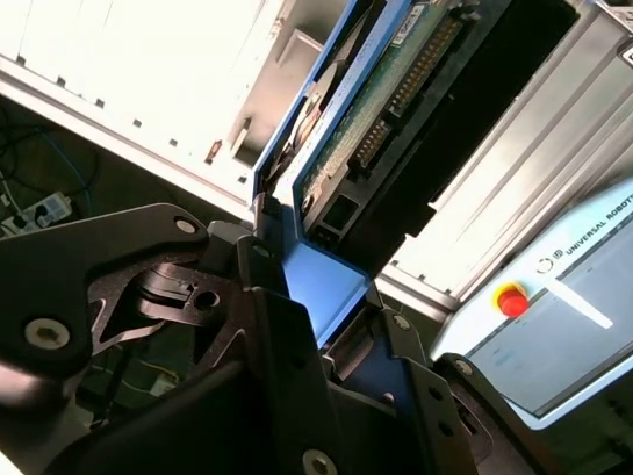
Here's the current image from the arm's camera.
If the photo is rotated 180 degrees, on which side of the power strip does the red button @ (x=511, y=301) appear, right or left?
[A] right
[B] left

[B]

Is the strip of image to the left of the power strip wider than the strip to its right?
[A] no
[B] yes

[A]

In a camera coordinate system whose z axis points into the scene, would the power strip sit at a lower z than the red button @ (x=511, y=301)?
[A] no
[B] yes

[A]

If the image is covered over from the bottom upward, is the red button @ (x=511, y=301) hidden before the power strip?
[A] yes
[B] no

[A]

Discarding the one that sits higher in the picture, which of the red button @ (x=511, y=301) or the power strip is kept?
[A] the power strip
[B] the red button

[B]

